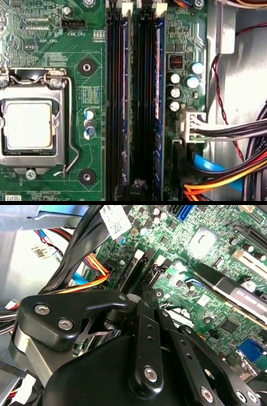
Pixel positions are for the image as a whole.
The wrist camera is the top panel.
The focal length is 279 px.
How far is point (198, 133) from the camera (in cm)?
16.7
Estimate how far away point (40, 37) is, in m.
0.185
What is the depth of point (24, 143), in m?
0.185
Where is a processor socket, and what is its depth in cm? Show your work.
Location: (27, 126)
Edge pixels: (30, 69), (30, 167)
Apparent span = 167 - 69 = 98 px
Real span ≈ 6.6 cm
Depth = focal length · real span / apparent span = 279 · 6.6 / 98 = 18.8 cm
